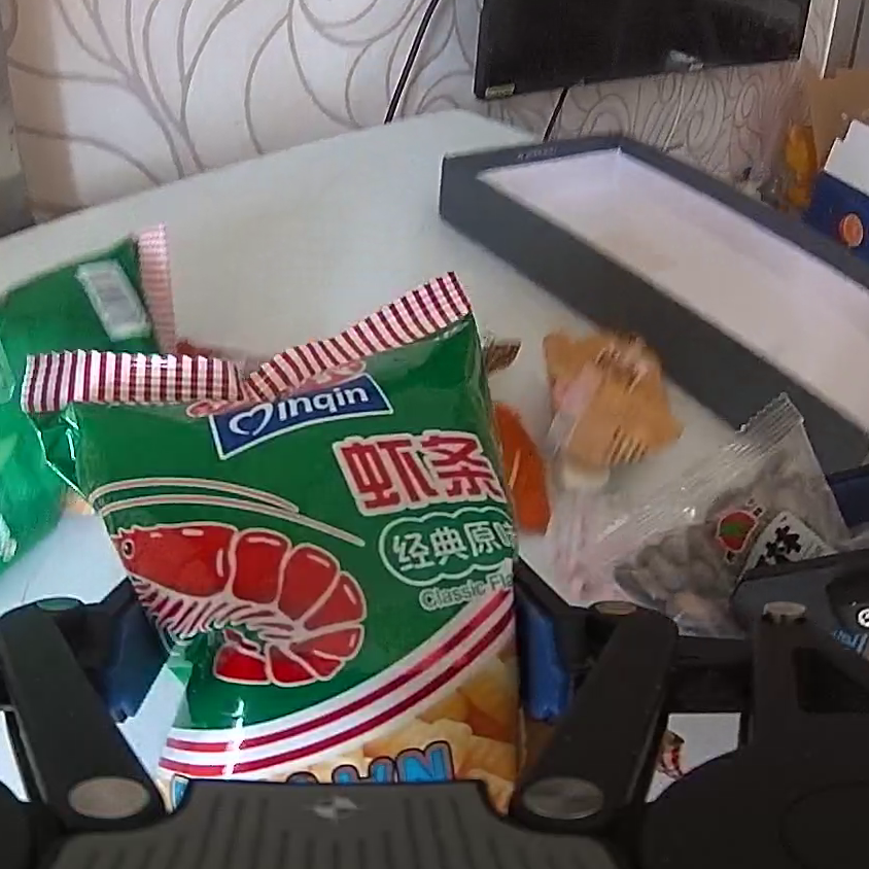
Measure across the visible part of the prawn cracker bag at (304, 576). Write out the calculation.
Physical span ≈ 6.1 cm
Edge pixels: (145, 608), (514, 534)
Span in pixels = √((514 - 145)² + (608 - 534)²) = 376 px
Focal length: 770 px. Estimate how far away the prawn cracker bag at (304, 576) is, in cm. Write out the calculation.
Distance = focal length · physical span / span in pixels = 770 · 6.1 / 376 = 12.5 cm
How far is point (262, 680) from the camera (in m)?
0.107
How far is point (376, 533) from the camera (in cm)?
12.0
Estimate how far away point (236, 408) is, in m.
0.138
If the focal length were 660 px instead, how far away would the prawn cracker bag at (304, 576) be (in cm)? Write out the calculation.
Distance = focal length · physical span / span in pixels = 660 · 6.1 / 376 = 10.7 cm
